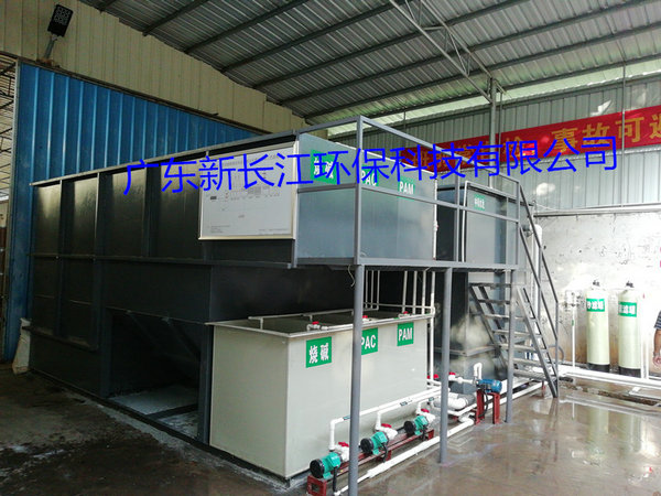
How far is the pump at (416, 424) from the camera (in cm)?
440.6
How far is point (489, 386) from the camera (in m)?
5.035
